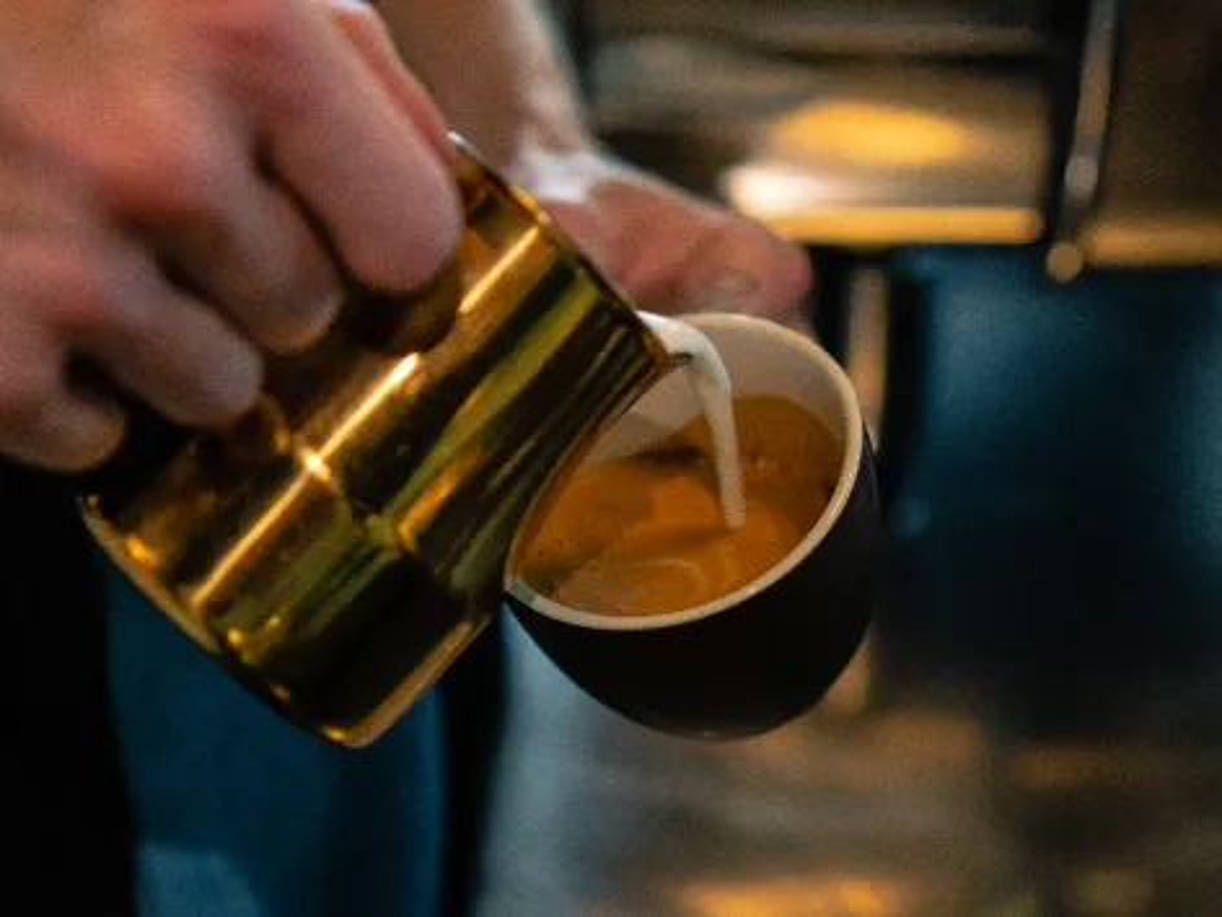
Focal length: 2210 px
Along the viewing direction, how far away is the black coffee cup? In metres, please. A rough figure will do. Reply in plain English. -> The camera is 0.46m from the black coffee cup.
The gold milk pitcher and the spot at pixel x=581, y=555: which of them is farther from the lens? Reply in plain English. -> Probably the spot at pixel x=581, y=555.
Need the closer of the spot at pixel x=273, y=146 and the spot at pixel x=609, y=387 to the camera. Reply in plain English. -> The spot at pixel x=273, y=146 is in front.
